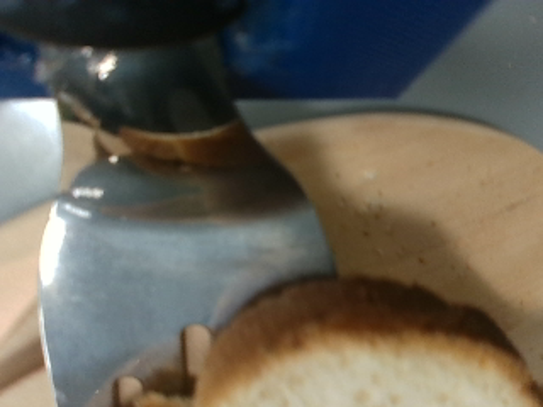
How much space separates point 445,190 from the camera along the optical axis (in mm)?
114

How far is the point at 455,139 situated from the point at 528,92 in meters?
0.034

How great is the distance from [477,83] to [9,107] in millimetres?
108

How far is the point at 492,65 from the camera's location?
128mm

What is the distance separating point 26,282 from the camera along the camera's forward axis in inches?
4.04

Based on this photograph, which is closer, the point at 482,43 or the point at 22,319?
the point at 22,319

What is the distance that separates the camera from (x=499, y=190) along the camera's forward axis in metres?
0.116

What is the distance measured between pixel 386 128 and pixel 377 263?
0.030m

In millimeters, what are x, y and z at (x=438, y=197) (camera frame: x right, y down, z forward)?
(35, -1, 114)

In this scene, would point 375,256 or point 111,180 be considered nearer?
point 111,180

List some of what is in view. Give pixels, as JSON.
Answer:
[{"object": "top slice", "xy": [365, 348]}]

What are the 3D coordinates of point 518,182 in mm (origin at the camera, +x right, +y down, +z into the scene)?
(53, -4, 117)

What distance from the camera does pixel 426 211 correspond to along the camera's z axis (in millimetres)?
114

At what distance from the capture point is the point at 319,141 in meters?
0.106

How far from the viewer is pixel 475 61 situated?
127 mm

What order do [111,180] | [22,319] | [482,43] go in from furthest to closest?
[482,43]
[22,319]
[111,180]

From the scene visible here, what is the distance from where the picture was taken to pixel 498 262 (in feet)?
0.396
